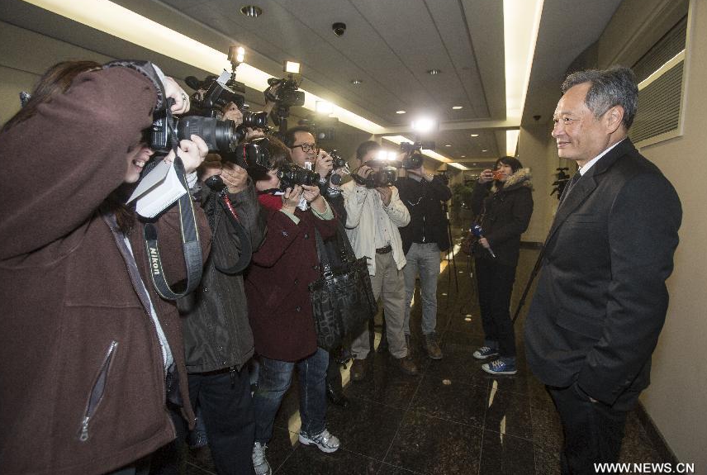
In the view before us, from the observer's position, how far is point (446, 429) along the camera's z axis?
6.94 feet

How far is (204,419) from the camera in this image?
56.4 inches

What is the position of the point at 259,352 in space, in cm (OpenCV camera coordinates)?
(-47, 57, 170)

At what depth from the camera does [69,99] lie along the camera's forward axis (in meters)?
0.58

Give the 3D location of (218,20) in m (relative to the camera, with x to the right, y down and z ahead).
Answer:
(-1.38, -2.22, 3.47)

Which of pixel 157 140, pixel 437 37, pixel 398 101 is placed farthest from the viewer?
pixel 398 101

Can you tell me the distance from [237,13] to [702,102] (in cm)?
364

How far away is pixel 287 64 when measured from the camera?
277 centimetres

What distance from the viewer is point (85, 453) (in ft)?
2.26

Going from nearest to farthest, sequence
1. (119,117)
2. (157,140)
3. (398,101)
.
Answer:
(119,117) < (157,140) < (398,101)

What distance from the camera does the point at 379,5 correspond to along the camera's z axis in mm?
3194

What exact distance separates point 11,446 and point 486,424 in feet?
7.48

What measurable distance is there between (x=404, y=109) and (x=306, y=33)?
13.1ft

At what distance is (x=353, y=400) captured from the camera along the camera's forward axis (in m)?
2.41

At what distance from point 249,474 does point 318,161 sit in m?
1.62

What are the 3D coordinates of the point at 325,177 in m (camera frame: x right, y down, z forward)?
(-0.17, -0.37, 2.06)

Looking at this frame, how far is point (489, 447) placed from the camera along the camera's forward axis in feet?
6.49

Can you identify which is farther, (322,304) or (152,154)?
(322,304)

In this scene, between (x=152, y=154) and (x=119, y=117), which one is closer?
(x=119, y=117)

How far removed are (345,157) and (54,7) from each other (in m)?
7.81

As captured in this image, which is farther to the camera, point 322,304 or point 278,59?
point 278,59

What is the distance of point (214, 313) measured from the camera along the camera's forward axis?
4.43 feet

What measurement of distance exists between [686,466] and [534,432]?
2.18 ft
